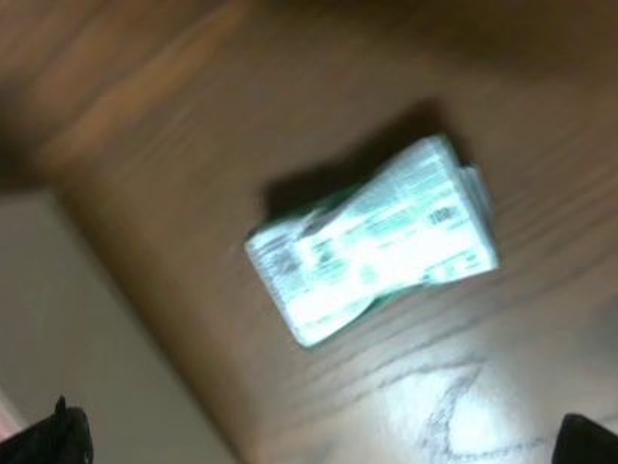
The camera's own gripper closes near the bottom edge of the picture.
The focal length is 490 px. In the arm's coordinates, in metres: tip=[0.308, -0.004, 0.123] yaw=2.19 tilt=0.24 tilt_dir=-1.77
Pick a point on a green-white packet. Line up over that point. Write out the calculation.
Green-white packet: at (402, 240)
Spot straight below the gripper: (365, 295)
Gap right in the picture: about 0.013 m
Gap up in the picture: about 0.023 m
Picture right, in the arm's axes = (cos(yaw), sin(yaw)) = (cos(2.19), sin(2.19)) = (-0.580, 0.814)
Picture up, in the arm's axes = (-sin(yaw), cos(yaw)) = (-0.814, -0.580)
Move = gap right * picture right + gap up * picture up = 0.013 * (-0.580, 0.814) + 0.023 * (-0.814, -0.580) = (-0.026, -0.003) m
Goal = tip + move = (0.308, -0.004) + (-0.026, -0.003) = (0.282, -0.007) m
Distance to move = sqrt((-0.026)^2 + (-0.003)^2) = 0.026 m
Lined up before the move (within 0.02 m)? 0.026 >= 0.02, so no
